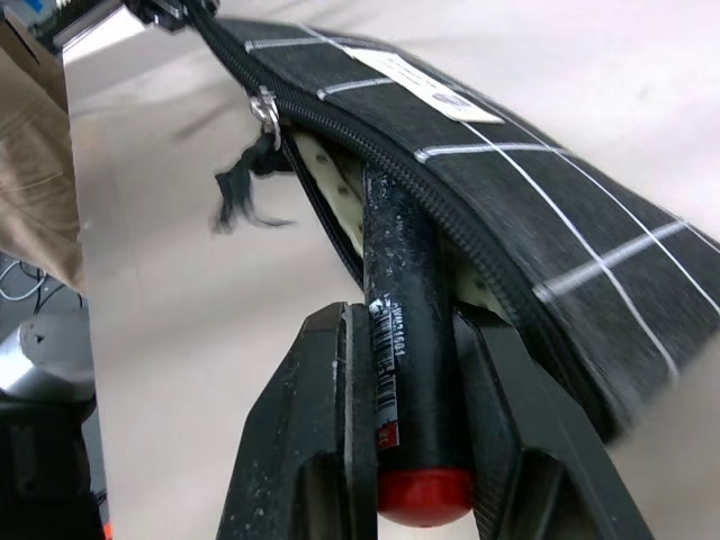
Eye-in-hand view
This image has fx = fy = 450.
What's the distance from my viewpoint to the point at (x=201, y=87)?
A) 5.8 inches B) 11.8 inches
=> B
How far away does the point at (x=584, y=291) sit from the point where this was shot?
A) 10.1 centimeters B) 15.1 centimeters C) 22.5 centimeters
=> A
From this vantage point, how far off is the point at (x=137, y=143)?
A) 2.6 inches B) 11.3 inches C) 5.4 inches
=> B
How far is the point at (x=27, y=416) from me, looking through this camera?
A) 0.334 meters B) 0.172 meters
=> A
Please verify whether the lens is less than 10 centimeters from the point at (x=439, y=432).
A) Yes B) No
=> A
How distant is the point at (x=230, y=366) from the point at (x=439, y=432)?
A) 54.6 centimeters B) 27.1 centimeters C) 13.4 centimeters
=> C
